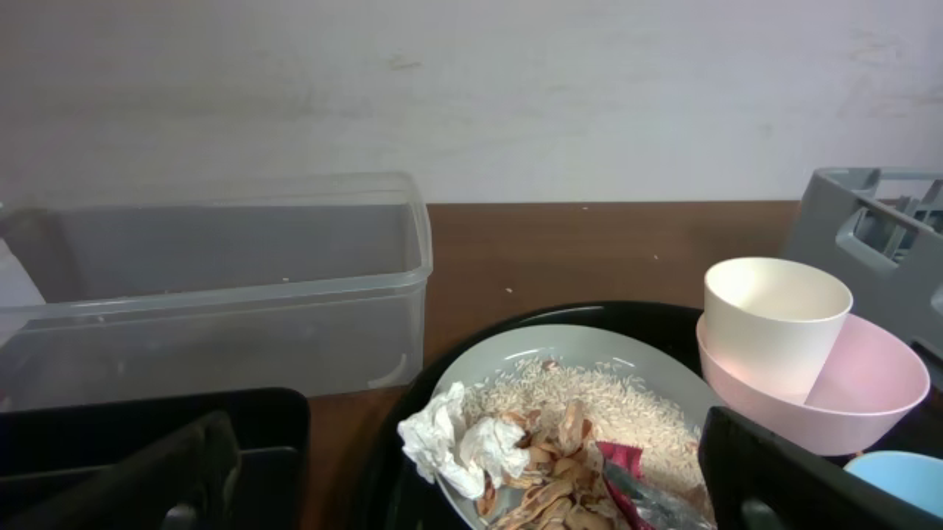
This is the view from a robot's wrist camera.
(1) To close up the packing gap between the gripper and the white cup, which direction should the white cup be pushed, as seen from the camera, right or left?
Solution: left
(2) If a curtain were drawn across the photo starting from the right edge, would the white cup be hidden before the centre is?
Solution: yes
